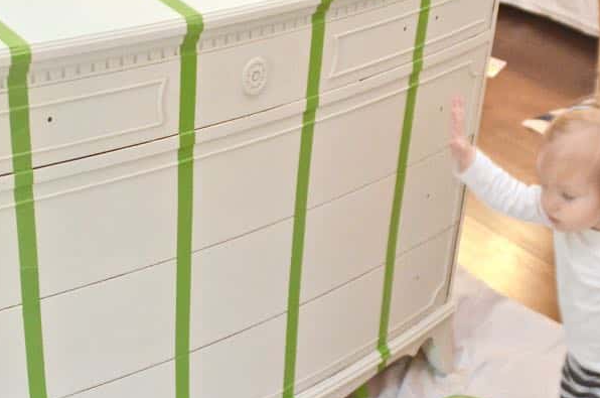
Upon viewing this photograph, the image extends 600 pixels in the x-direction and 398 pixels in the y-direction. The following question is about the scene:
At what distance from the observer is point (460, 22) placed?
1864mm

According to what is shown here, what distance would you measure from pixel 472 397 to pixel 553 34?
1955 millimetres

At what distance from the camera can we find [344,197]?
5.92ft

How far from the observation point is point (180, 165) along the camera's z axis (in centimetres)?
153

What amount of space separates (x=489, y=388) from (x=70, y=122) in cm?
115

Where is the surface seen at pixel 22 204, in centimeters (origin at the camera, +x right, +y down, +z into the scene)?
(-34, 1, 140)

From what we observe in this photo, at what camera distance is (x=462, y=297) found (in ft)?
8.07

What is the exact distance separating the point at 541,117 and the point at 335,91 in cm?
165

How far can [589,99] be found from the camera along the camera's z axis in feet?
5.07

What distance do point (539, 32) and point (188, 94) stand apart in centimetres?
256

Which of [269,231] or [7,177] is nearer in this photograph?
[7,177]

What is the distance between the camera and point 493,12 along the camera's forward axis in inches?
76.3

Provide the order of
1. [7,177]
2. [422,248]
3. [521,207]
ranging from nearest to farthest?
[7,177] → [521,207] → [422,248]

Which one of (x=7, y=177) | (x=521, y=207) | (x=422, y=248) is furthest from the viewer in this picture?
(x=422, y=248)

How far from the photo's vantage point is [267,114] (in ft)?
5.25

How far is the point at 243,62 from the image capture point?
1.52 metres

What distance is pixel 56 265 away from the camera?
4.83ft

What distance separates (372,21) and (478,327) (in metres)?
0.92

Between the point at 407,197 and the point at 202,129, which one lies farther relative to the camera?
the point at 407,197

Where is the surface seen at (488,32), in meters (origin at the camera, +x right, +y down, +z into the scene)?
(0.32, -0.28, 1.96)

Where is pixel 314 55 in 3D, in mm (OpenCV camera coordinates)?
(21, -202, 1617)

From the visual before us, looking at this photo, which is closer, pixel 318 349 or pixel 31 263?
pixel 31 263

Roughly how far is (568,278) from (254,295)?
0.47 meters
